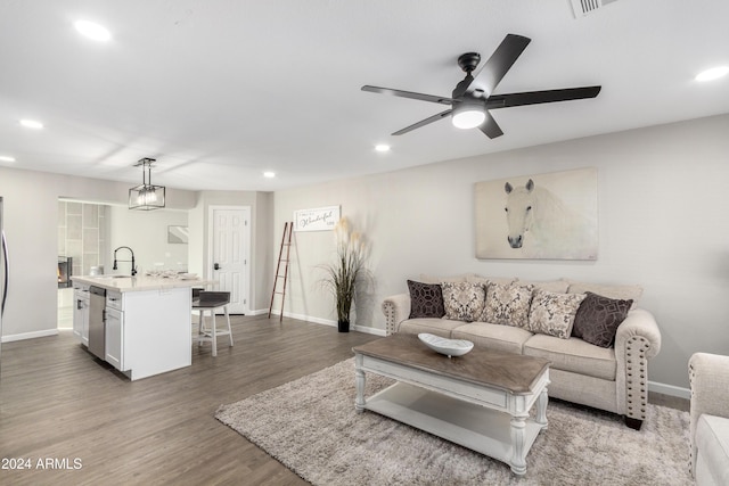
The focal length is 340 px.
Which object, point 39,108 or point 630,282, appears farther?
point 630,282

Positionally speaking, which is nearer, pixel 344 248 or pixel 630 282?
pixel 630 282

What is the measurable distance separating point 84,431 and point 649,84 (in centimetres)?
466

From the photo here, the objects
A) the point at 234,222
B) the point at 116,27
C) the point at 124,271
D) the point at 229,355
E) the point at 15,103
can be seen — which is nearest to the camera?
the point at 116,27

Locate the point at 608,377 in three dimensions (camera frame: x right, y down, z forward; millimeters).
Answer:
(1831, 1007, 2557)

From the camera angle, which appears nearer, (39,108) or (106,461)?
(106,461)

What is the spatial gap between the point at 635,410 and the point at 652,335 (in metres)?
0.56

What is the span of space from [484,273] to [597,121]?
6.32 ft

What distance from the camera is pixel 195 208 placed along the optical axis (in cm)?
669

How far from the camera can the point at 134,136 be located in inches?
132

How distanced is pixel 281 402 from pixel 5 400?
2.36m

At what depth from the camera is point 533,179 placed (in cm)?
375

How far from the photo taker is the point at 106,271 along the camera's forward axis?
7945 mm

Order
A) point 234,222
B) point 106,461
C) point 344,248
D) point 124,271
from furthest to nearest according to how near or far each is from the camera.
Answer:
point 124,271
point 234,222
point 344,248
point 106,461

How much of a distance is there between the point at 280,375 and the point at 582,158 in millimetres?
3808

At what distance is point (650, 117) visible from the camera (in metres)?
2.96

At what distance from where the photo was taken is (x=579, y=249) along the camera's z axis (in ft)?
11.4

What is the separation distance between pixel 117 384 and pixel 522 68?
4299mm

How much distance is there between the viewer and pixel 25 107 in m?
2.67

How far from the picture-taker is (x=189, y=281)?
3760 mm

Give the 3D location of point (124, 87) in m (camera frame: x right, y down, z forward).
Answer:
(-1.65, -1.07, 2.34)

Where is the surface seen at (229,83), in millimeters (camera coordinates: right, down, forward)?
(-920, -1087, 2324)

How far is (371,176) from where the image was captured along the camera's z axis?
5.27 metres
